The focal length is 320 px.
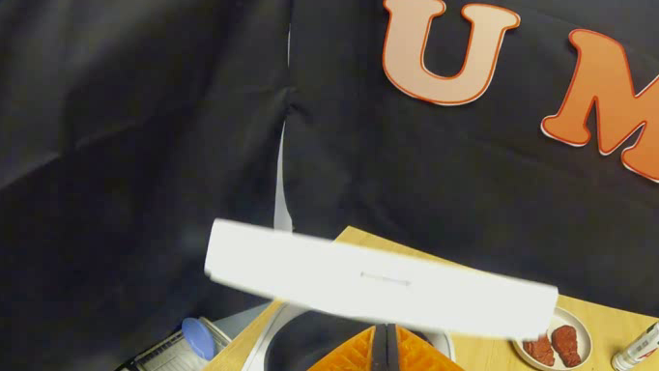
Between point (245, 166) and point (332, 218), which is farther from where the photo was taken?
point (332, 218)

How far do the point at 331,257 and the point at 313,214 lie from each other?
933mm

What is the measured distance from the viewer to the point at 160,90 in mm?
553

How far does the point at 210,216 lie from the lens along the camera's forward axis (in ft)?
2.686

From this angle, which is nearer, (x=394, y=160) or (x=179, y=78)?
(x=179, y=78)

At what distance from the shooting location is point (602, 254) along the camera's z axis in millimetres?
522

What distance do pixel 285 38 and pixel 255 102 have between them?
24.2 centimetres

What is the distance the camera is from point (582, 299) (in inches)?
22.81

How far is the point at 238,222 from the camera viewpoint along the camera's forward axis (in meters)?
0.938

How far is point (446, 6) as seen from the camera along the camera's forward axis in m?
0.573

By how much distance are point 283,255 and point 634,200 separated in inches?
30.05

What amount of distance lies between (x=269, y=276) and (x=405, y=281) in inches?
2.69

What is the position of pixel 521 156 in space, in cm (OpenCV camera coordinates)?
(42.6, -8.3, 59.4)

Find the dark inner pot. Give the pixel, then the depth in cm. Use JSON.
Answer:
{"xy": [306, 340], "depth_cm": 35.3}

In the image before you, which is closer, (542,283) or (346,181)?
(542,283)

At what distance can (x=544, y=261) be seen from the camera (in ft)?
2.058

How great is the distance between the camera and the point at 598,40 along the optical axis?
39.0 cm

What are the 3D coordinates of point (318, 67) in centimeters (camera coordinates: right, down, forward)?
(-4.3, -38.9, 83.8)
